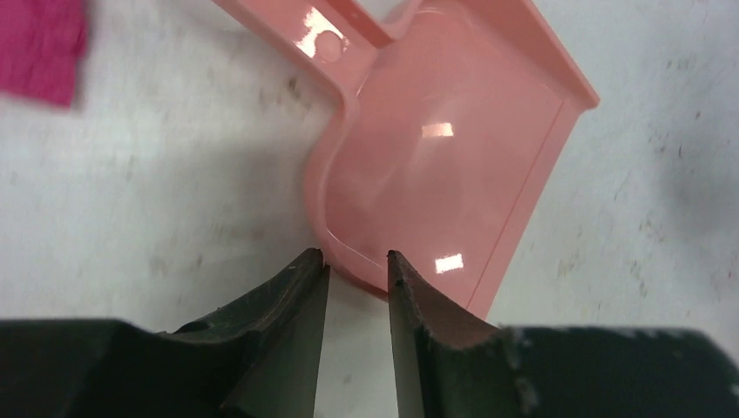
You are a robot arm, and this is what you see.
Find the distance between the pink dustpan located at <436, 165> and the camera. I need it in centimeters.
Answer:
17.7 cm or so.
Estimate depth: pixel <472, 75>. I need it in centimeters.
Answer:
17.8 cm or so.
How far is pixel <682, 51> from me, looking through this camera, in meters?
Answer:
0.237 m or so.
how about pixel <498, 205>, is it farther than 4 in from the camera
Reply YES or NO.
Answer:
YES.
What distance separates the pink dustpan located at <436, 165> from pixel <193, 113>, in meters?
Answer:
Roughly 0.105 m.
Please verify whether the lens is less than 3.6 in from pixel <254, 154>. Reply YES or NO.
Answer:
NO.
